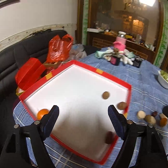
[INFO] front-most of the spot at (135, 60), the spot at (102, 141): The spot at (102, 141).
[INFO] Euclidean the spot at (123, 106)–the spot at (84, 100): 0.110 m.
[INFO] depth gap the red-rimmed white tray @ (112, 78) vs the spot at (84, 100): 0.062 m.
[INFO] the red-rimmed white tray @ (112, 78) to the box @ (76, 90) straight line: 0.140 m.
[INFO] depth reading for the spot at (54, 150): 0.114 m.
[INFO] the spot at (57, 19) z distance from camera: 1.062 m.
